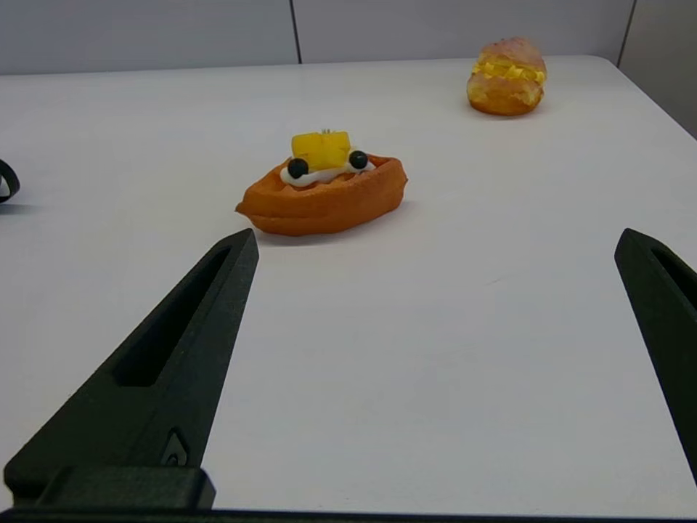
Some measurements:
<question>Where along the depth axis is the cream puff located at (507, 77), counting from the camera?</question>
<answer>From where the picture was taken, the cream puff located at (507, 77) is about 445 mm away.</answer>
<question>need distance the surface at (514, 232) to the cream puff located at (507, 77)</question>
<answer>The vector from the surface at (514, 232) to the cream puff located at (507, 77) has a length of 196 mm.</answer>
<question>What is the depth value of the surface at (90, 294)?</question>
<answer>The picture puts the surface at (90, 294) at a depth of 330 mm.</answer>
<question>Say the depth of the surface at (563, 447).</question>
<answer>The estimated depth of the surface at (563, 447) from the camera is 217 mm.</answer>
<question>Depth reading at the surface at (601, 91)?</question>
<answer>The surface at (601, 91) lies at roughly 504 mm from the camera.</answer>
